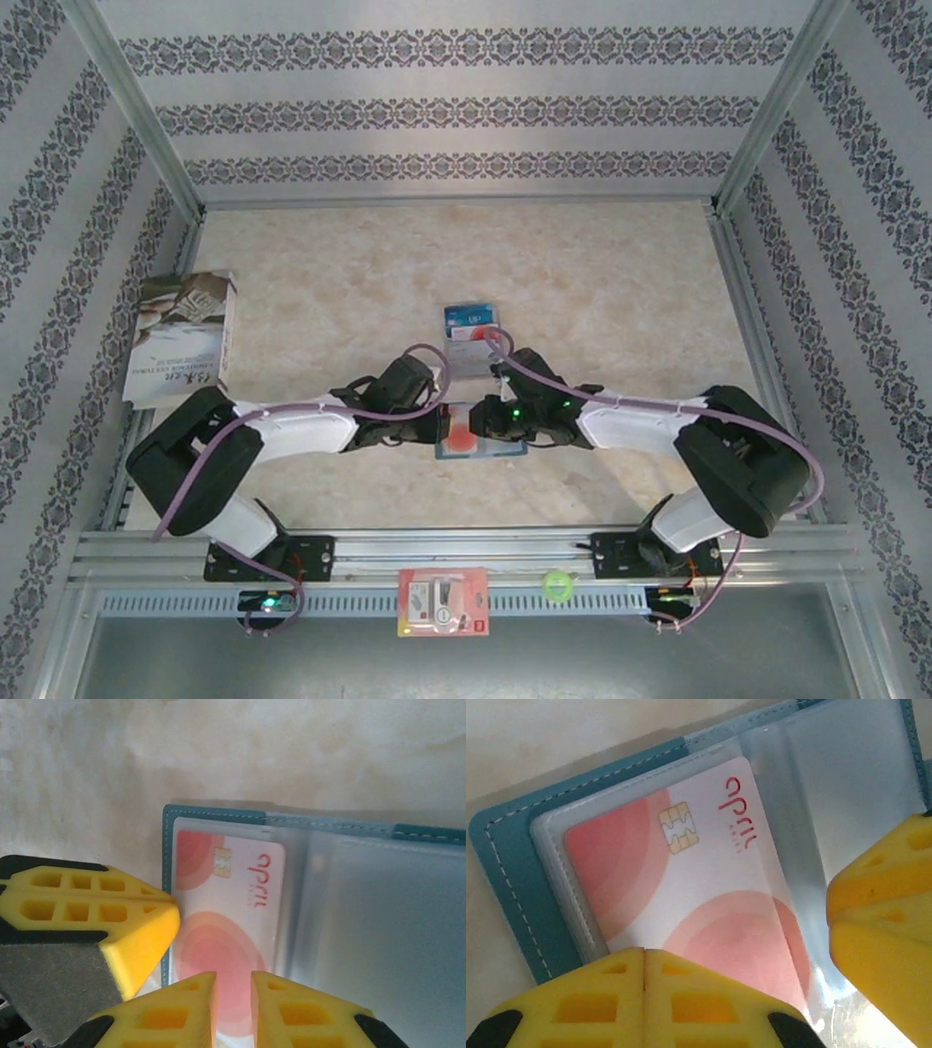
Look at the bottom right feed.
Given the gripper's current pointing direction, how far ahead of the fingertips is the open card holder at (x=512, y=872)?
0.5 centimetres.
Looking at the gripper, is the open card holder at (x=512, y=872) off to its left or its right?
Left.
